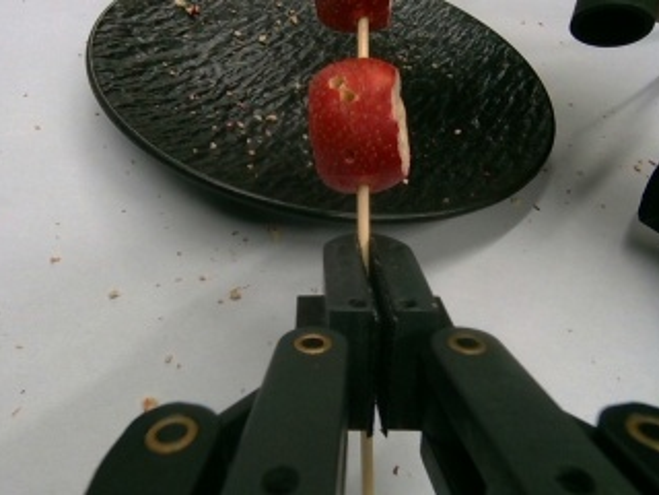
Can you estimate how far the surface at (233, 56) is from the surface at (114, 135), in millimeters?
Around 70 mm
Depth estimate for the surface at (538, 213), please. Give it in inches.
Around 7.7 in
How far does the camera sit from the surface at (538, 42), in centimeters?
Around 31.0 cm
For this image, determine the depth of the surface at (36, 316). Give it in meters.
Around 0.127 m
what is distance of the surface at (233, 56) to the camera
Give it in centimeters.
Around 21.3 cm
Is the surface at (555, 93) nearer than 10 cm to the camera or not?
No
